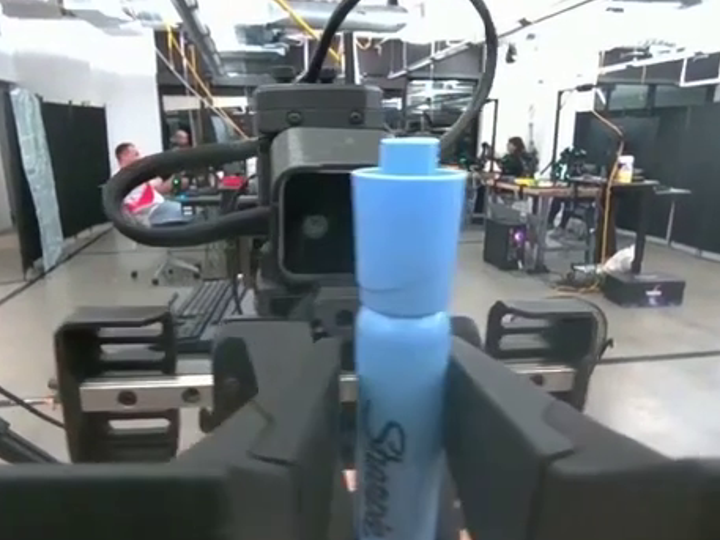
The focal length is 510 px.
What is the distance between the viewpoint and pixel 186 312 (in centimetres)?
118.9

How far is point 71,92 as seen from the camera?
5.27 metres

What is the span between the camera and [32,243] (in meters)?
4.81

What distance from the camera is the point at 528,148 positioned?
18.877 ft

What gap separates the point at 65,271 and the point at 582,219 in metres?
5.17

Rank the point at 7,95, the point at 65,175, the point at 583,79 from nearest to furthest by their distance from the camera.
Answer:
the point at 7,95 < the point at 65,175 < the point at 583,79

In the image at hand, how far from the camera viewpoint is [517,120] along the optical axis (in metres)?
5.94

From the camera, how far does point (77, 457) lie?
15.9 centimetres

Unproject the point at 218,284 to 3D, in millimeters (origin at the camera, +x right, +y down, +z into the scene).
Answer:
(-392, 40, 1398)

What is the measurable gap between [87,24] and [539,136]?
503.3 centimetres

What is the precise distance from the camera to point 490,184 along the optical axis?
5.86m

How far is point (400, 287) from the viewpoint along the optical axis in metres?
0.09

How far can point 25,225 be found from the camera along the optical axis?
4.76 m

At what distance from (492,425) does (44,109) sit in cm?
607.2

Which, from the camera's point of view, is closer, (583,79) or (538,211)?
(538,211)

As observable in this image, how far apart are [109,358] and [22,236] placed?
5575mm

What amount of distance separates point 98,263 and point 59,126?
150.8 centimetres

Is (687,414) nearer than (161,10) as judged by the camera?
Yes

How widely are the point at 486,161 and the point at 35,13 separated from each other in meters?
4.91

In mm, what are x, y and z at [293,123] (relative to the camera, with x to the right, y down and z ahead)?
(-30, -66, 228)

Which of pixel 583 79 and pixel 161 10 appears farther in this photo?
pixel 583 79

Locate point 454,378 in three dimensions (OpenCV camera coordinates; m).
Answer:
(0.017, 0.020, 0.093)

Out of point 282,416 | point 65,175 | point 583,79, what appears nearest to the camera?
point 282,416
